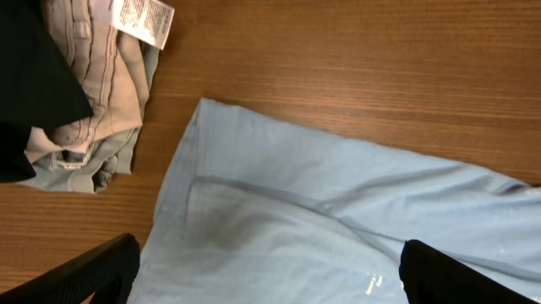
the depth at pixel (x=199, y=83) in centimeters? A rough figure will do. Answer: The camera is 31cm from pixel (x=199, y=83).
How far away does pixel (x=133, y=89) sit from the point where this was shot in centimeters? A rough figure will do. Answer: That's 25cm.
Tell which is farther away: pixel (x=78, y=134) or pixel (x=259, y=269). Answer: Farther: pixel (x=259, y=269)
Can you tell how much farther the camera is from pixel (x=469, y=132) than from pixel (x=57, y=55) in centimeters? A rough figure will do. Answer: That's about 14cm.
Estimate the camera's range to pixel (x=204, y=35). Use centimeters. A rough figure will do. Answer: It's about 31cm away.
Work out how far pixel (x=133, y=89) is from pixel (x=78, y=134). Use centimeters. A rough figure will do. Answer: Just about 6cm.
